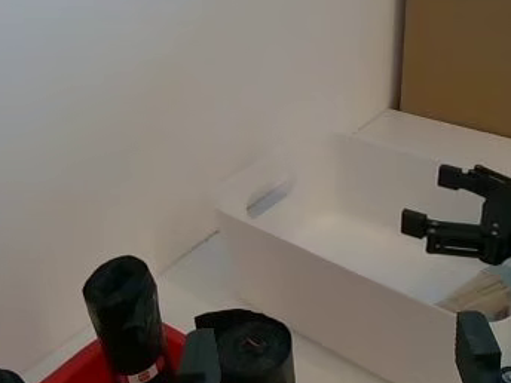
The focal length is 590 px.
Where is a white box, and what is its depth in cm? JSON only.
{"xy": [308, 221], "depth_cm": 68.5}
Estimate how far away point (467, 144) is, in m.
0.883
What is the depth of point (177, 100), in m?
0.594
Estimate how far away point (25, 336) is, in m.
0.510
